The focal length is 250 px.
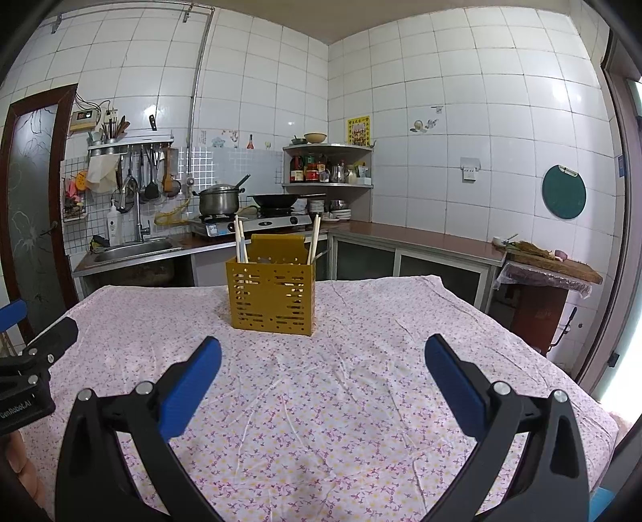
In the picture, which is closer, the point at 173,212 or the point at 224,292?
the point at 224,292

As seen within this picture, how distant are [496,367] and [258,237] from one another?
49.4cm

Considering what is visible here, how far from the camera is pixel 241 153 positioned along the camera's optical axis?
5.546 feet

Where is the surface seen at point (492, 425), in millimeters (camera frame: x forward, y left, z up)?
(45, -48, -45)

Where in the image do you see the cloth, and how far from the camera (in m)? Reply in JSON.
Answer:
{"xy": [360, 385], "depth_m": 0.307}

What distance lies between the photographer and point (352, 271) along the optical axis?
5.420 feet

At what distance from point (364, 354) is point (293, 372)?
0.117m

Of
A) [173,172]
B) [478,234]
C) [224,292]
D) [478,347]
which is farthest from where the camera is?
[478,234]

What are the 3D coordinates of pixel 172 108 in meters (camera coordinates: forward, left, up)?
(1.211, 1.022, 1.063)

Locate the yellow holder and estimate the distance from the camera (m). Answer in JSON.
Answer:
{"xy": [273, 300], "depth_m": 0.422}

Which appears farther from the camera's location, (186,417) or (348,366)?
(348,366)

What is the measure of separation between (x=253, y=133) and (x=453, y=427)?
2.060 meters

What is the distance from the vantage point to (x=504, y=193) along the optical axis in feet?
4.113

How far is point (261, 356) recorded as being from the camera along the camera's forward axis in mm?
364

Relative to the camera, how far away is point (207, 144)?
1479 millimetres

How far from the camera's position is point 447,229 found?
1623mm

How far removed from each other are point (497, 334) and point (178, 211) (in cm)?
175.6

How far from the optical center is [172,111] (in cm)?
122.3

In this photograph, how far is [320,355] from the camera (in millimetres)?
375
